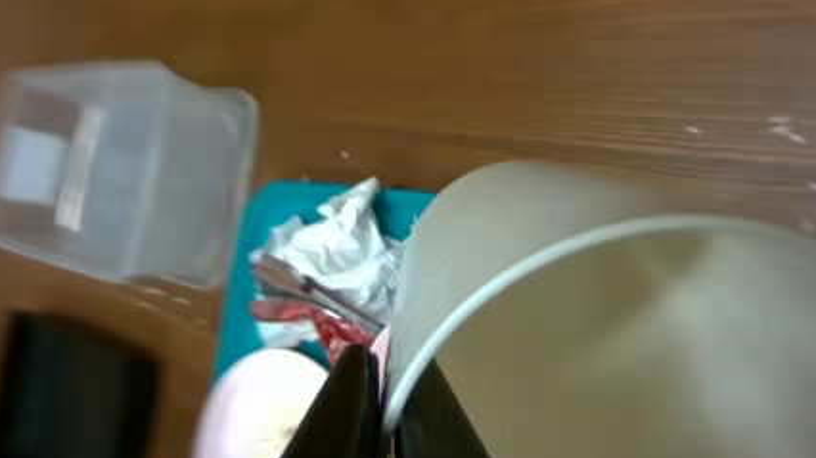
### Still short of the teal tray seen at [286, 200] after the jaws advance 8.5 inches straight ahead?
Yes

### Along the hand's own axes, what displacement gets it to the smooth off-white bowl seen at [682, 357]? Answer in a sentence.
The fingertips will meet the smooth off-white bowl seen at [682, 357] after a gripper-frame move of 2.5 inches right, 0.9 inches down and 1.2 inches forward.

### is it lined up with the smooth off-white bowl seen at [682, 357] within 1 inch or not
No

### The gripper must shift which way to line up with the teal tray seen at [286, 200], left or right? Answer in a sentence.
Relative to the end effector, the teal tray seen at [286, 200] falls on the left.

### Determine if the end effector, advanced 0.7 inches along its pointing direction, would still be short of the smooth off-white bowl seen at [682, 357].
Yes

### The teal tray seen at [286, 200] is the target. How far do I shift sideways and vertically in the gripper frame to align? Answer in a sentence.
To center the teal tray seen at [286, 200] on the tool axis, the gripper moves 3.4 inches left and 7.2 inches down.

